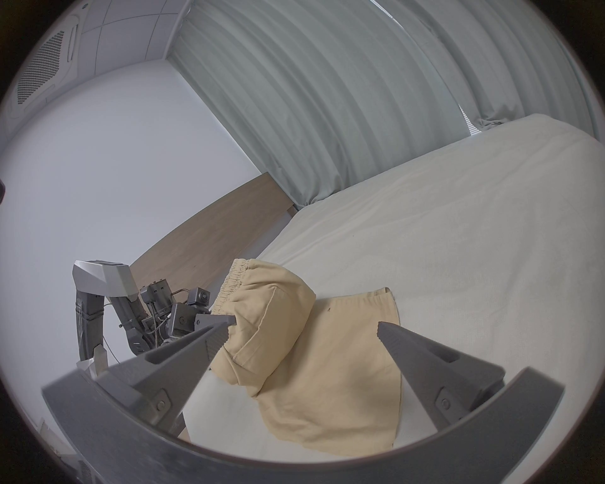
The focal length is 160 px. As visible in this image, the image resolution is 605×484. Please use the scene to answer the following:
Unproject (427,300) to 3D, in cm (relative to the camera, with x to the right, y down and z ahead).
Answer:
(19.8, 9.1, 21.1)

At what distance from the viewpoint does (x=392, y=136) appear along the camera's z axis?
2.685 feet

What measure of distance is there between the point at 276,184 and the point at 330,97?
84.8 centimetres

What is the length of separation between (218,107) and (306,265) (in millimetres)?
1601

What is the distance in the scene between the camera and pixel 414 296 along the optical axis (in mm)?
233

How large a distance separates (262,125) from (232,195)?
641mm

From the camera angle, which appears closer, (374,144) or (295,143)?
(374,144)

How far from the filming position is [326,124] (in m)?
0.983

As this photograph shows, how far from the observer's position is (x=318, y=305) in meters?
0.351

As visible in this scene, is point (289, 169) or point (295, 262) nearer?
point (295, 262)

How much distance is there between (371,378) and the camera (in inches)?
6.75

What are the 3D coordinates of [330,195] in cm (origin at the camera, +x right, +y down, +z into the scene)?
(23.3, -38.1, 127.8)

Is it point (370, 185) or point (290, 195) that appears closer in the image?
point (370, 185)

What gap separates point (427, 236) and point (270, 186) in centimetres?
131.5

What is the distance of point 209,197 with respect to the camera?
108.4 centimetres

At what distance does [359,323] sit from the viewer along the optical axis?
0.262m

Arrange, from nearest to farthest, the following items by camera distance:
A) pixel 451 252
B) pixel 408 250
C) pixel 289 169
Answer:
pixel 451 252 → pixel 408 250 → pixel 289 169

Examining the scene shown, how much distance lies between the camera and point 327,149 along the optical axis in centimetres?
106.5

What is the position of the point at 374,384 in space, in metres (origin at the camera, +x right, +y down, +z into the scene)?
(0.096, 0.187, 0.162)

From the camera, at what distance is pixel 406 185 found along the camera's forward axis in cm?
58.1

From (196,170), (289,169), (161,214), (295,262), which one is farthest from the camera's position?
(289,169)

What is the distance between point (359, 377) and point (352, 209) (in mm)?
669

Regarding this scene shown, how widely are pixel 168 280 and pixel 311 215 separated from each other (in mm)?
971
